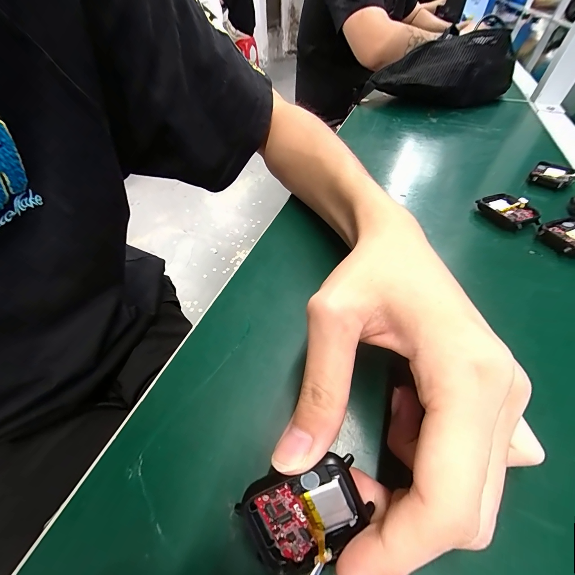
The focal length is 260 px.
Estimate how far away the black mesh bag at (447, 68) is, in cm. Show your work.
Edge pixels: (362, 89), (515, 64)
True span ≈ 27.8 cm
Span in the image = √((515 − 362)² + (89 − 64)²) = 155 px
Depth = focal length × true span / span in the image = 260 × 27.8 / 155 = 46.6 cm
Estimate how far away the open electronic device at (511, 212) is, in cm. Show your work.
Edge pixels: (475, 203), (539, 218)
True span ≈ 6.2 cm
Span in the image = √((539 − 475)² + (218 − 203)²) = 66 px
Depth = focal length × true span / span in the image = 260 × 6.2 / 66 = 24.4 cm
